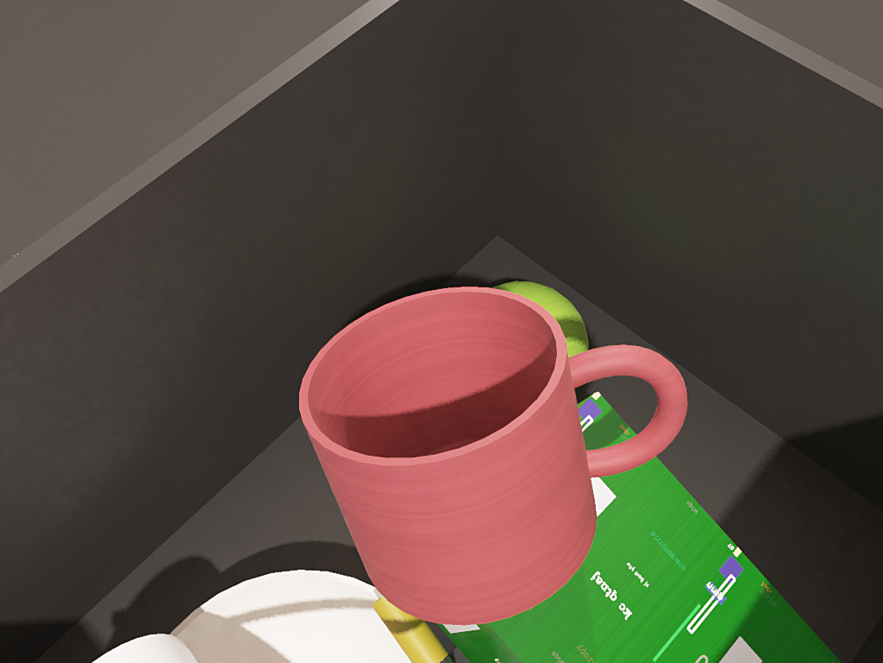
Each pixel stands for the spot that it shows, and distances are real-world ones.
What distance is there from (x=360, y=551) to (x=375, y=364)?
67mm

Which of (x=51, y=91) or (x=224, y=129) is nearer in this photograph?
(x=224, y=129)

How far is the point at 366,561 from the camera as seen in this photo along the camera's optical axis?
31.4 cm

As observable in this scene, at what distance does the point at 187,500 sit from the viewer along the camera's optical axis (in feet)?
1.476

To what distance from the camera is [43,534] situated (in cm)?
37.1

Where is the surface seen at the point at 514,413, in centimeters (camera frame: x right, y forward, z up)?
(2.8, 35.5, -3.2)

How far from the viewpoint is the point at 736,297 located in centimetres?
43.1

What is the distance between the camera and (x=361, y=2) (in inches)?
26.16

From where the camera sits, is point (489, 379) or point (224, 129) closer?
point (224, 129)

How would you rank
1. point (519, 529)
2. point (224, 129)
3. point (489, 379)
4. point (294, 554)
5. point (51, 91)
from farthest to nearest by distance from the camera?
1. point (51, 91)
2. point (294, 554)
3. point (489, 379)
4. point (224, 129)
5. point (519, 529)

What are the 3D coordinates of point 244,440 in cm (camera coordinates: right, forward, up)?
(-9.9, 45.8, -5.5)

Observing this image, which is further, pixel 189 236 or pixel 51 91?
pixel 51 91

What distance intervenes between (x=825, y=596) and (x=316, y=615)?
0.245m

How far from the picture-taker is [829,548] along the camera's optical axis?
453mm

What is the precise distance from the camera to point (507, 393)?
0.349m

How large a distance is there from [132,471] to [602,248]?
0.259 meters

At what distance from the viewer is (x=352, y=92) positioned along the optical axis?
1.153ft

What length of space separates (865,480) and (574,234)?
19.3 cm

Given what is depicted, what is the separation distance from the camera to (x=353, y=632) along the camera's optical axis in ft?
1.372

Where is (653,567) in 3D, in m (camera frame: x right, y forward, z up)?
(0.083, 0.358, -0.093)

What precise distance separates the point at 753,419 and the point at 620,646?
190mm

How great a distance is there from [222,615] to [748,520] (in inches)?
10.27

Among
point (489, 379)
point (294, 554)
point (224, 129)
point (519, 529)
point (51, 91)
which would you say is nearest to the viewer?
point (519, 529)
